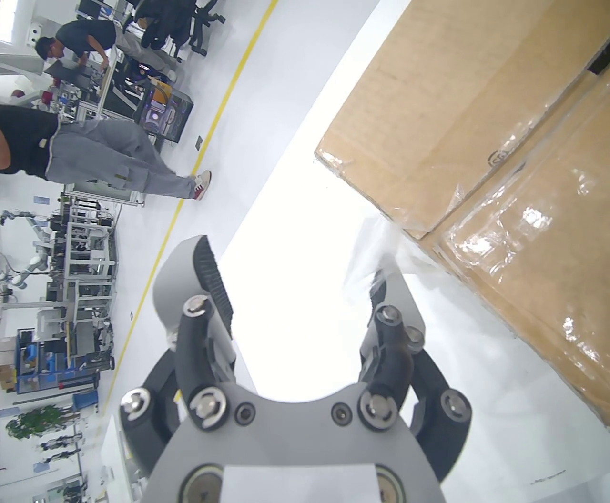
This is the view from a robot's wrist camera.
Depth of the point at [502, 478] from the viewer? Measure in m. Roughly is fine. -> It's roughly 0.20 m from the lens.
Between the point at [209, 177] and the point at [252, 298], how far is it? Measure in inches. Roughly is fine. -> That's roughly 67 in.
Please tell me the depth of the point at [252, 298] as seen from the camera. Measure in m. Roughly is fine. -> Somewhere near 0.50 m.
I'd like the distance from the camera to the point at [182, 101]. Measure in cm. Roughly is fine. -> The depth is 215 cm.
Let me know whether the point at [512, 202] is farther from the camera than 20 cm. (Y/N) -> N
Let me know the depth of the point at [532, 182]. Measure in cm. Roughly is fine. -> Around 11 cm.
